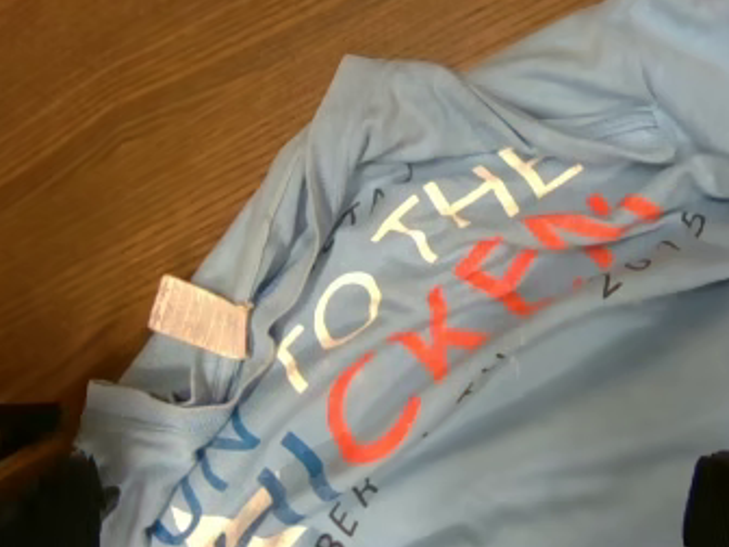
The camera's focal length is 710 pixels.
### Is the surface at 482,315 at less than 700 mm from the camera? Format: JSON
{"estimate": true}

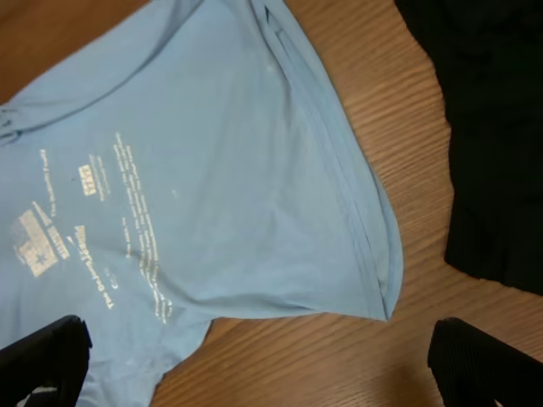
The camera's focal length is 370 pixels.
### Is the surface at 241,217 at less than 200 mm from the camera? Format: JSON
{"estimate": false}

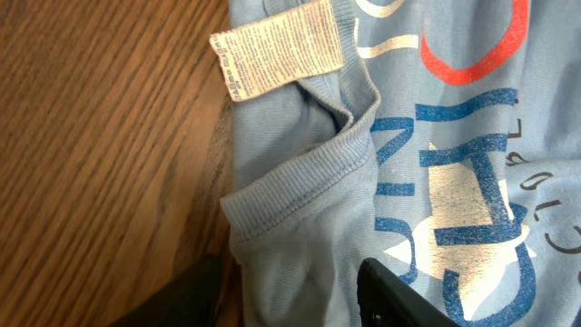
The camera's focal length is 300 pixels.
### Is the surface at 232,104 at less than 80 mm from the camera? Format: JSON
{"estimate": false}

